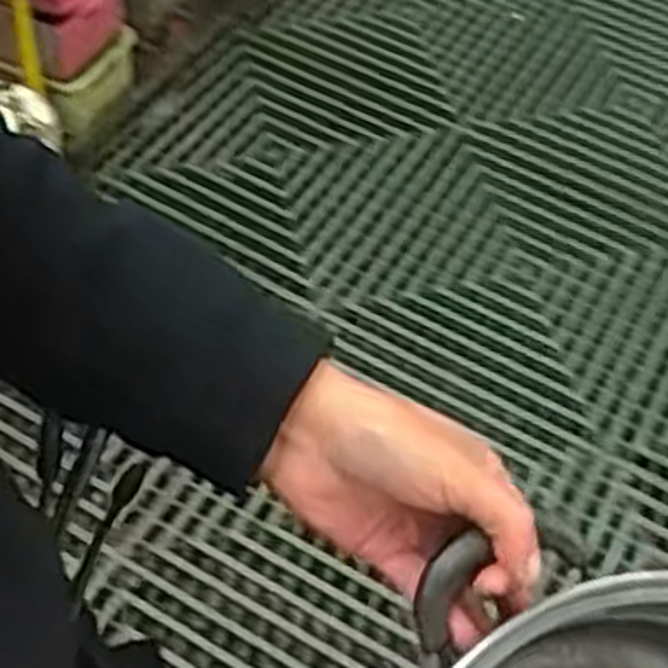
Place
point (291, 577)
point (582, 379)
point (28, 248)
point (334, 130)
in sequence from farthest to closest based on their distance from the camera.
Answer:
point (334, 130) → point (582, 379) → point (291, 577) → point (28, 248)

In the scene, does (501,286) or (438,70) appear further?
(438,70)

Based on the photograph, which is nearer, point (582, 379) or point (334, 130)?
point (582, 379)

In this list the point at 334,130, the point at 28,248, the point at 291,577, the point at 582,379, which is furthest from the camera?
the point at 334,130

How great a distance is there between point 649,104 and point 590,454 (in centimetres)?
74.2

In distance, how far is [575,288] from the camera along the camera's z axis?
1.992m

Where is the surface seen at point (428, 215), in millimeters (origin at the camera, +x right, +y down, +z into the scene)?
(167, -210, 2065)

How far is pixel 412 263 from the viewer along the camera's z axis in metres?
2.019

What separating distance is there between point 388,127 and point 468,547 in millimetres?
1626

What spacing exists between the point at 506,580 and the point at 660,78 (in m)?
1.857

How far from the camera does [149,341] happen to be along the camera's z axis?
1.785 feet

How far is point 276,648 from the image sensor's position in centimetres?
160.0

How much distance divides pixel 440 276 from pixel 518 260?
14.0 centimetres

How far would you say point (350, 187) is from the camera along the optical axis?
2.077 metres

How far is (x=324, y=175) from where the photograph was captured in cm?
206.6

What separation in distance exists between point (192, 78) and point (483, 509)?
1614 mm

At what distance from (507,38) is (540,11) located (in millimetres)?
96

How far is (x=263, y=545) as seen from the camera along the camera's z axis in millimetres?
1690

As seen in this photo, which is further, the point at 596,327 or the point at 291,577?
the point at 596,327

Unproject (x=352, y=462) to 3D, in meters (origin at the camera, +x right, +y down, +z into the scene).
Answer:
(0.009, 0.059, 0.551)

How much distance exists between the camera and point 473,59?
2221 mm

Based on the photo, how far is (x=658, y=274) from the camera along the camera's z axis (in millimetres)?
2016

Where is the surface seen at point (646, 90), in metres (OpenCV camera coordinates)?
(0.608, -0.471, 2.213)
